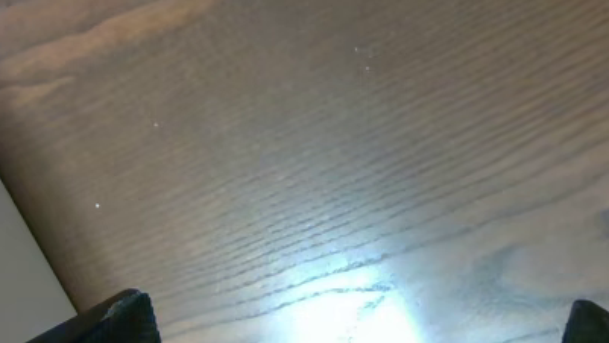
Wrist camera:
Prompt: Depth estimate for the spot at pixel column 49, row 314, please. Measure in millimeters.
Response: 295 mm or so.

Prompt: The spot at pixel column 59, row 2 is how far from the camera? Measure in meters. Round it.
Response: It's about 0.28 m away.

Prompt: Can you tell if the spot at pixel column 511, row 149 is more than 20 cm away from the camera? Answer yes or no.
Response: yes

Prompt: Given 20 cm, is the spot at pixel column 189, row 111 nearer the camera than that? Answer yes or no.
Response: no

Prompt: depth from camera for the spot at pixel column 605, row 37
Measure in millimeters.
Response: The camera is 231 mm from the spot at pixel column 605, row 37.

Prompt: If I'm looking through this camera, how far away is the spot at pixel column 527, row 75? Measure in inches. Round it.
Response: 10 in or so.

